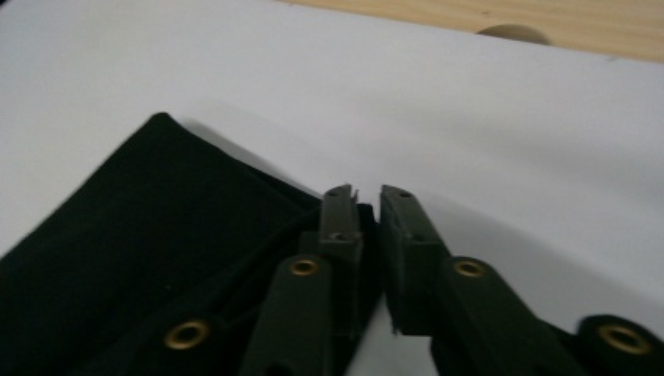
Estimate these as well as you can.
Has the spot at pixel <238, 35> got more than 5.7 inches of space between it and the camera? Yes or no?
yes

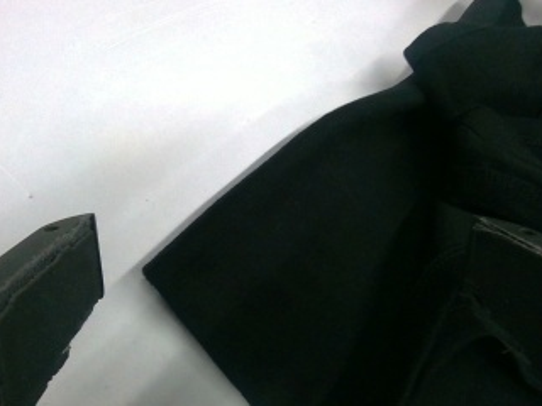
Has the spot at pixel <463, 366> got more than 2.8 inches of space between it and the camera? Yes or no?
yes

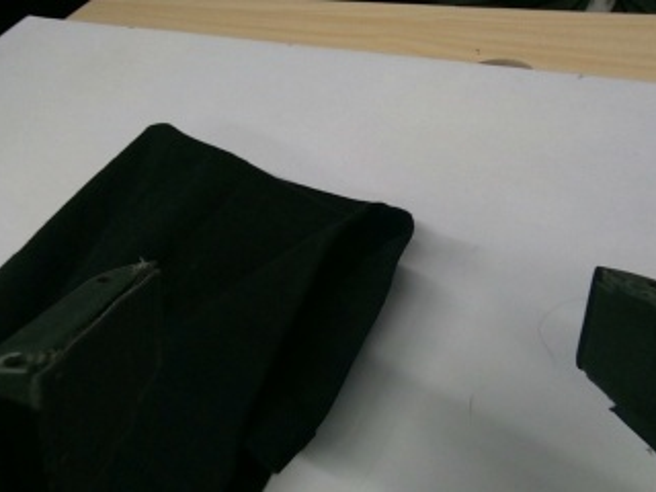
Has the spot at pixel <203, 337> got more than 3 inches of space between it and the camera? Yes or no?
yes

